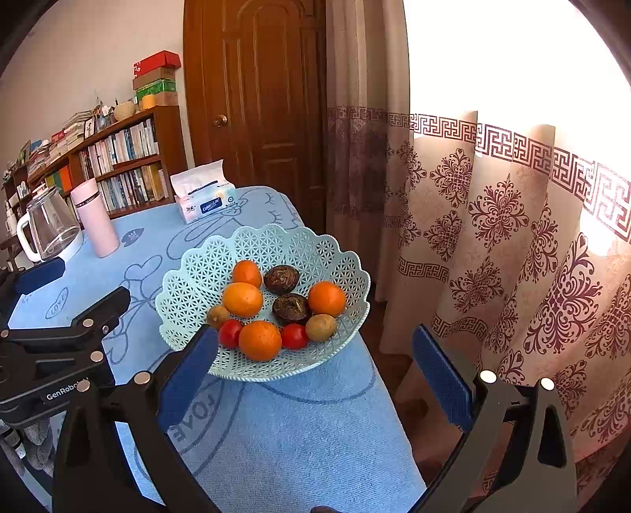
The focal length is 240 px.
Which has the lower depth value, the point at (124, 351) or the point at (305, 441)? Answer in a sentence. For the point at (124, 351) versus the point at (305, 441), closer to the camera is the point at (305, 441).
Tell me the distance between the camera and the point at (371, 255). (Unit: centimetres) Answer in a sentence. Measured from the camera, the point at (371, 255) is 108.4 cm away.
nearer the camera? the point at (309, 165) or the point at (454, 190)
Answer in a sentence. From the camera's viewpoint, the closer of the point at (309, 165) and the point at (454, 190) is the point at (454, 190).
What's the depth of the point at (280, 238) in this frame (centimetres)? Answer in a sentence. From the look of it, the point at (280, 238) is 31.6 cm from the camera.
